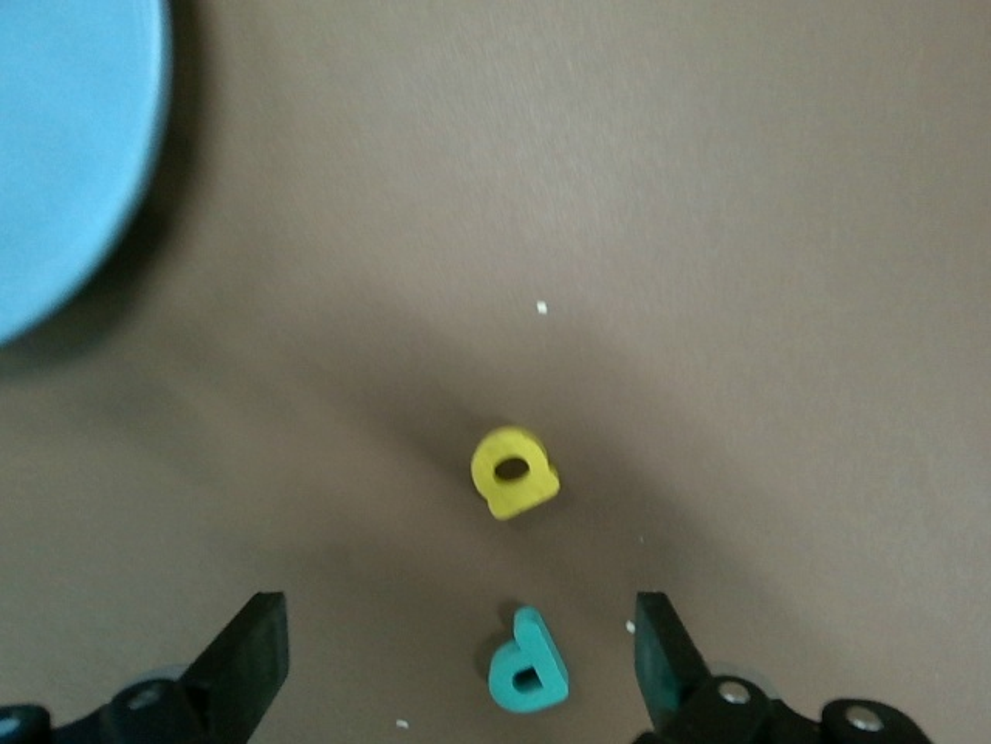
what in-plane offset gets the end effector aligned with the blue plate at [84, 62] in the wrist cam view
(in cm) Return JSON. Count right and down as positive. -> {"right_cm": -11.1, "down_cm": -15.3}
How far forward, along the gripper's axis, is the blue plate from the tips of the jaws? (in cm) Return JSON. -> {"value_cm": 2.2}
